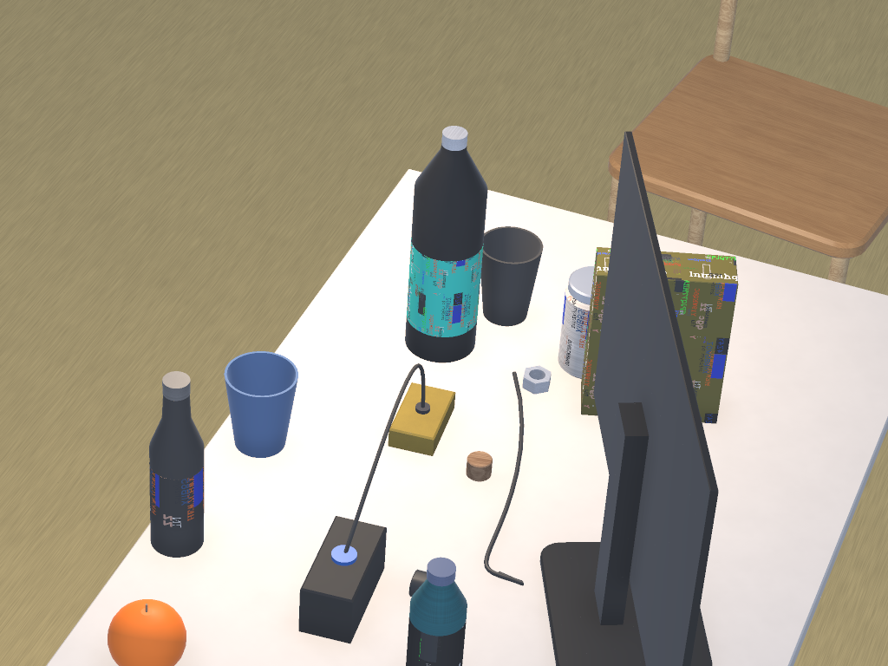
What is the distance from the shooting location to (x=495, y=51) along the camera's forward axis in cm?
528.9

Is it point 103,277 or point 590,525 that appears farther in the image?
point 103,277

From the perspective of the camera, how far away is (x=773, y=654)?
2870 mm

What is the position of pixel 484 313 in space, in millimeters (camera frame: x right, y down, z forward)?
(51, -25, 3322)

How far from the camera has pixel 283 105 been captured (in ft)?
16.682

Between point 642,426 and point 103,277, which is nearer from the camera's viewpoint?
point 642,426

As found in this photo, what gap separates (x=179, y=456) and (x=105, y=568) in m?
1.212

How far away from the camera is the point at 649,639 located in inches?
107.20

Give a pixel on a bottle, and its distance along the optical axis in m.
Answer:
(176, 473), 2.862 m

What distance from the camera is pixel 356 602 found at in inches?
111.27

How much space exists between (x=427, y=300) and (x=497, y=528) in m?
0.336

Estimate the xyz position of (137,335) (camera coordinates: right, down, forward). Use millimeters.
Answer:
(-524, 4, 4485)

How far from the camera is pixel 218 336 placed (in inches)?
177.00

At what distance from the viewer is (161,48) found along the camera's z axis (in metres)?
5.225

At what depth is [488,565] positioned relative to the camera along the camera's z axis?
2.949 m

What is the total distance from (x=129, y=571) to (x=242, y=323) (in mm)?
1637

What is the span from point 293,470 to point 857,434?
27.07 inches
